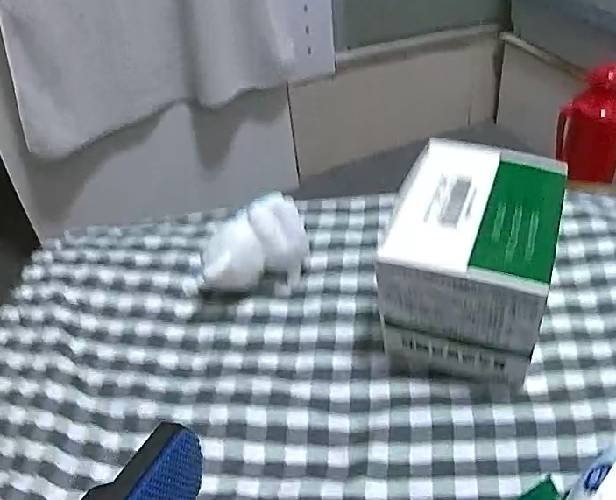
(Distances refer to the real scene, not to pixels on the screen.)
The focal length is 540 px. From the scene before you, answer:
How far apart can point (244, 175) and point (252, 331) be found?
0.922m

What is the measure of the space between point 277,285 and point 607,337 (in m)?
0.192

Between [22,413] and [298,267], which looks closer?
[22,413]

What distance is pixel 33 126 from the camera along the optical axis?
0.848 meters

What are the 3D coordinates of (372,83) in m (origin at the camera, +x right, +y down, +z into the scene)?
(0.140, -0.387, 1.212)

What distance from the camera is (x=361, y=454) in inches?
9.16

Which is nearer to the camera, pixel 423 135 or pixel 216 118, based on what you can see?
pixel 216 118

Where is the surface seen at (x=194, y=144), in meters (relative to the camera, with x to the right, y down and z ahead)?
(-0.238, -0.215, 1.092)

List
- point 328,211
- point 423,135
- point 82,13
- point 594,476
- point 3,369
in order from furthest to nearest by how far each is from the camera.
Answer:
point 423,135 → point 82,13 → point 328,211 → point 3,369 → point 594,476

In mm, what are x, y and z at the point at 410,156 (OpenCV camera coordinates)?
(250, -234, 1317)

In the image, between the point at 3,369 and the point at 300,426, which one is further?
the point at 3,369

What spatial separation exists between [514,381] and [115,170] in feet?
3.180

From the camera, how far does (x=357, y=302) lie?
0.303 meters

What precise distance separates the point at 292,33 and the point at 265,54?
10.2 centimetres

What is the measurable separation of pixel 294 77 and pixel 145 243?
85.1cm

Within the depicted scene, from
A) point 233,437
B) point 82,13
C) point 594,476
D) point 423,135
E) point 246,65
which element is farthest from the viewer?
point 423,135

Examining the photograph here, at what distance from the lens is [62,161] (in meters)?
0.981

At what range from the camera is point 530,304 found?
0.203 m

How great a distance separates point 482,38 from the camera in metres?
1.237

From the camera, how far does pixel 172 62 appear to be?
0.946 metres

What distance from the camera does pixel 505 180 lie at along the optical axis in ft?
0.806

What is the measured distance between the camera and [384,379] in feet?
0.863

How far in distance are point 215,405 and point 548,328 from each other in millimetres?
179
